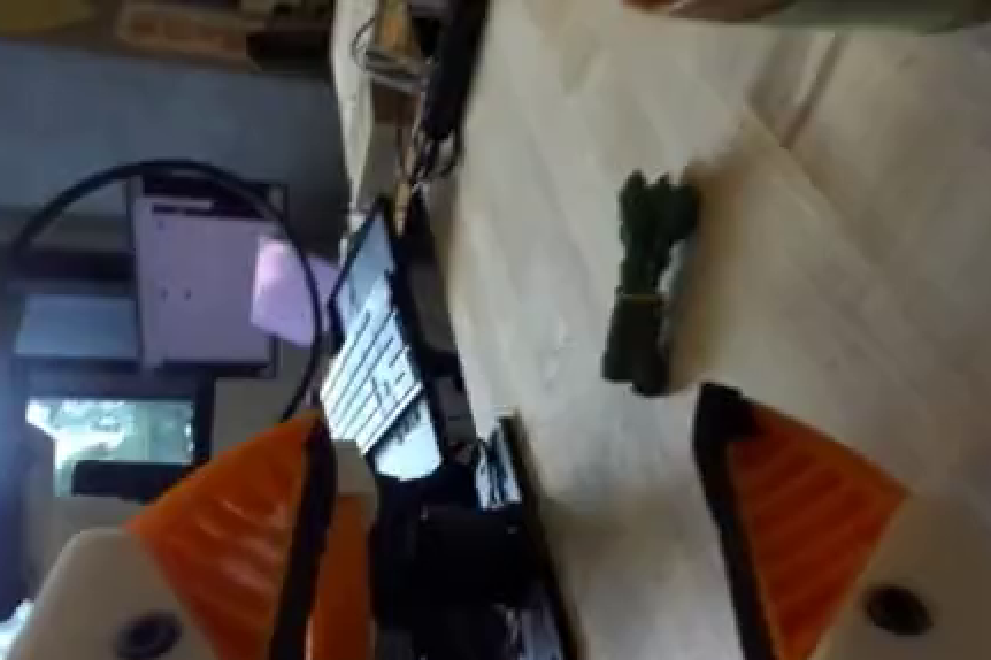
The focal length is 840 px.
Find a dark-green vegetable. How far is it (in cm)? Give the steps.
Pixel: (644, 274)
Edges: (638, 391), (661, 179)
Apparent size = sqrt((661 - 638)^2 + (391 - 179)^2) = 213 px
Real size ≈ 10.0 cm
Distance from the camera = focal length * real size / apparent size = 840 * 10.0 / 213 = 39.4 cm
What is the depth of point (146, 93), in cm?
363.2
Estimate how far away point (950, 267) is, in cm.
25.3
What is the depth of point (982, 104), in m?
0.25
